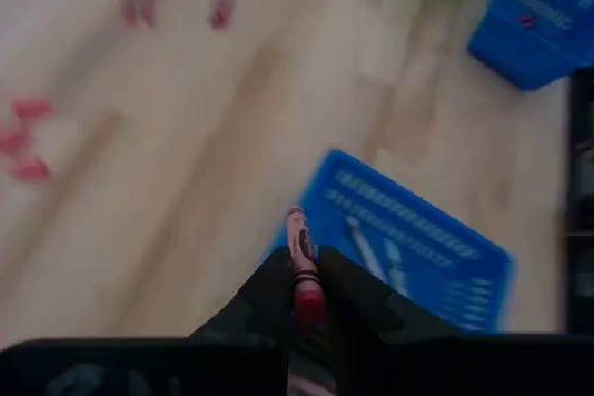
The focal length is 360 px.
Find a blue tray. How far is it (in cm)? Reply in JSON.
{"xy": [428, 256], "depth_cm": 28.9}
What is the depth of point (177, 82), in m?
0.315
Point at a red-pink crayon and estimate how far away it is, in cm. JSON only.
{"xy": [309, 297], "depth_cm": 8.2}
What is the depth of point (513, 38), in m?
0.368
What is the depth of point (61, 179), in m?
0.263
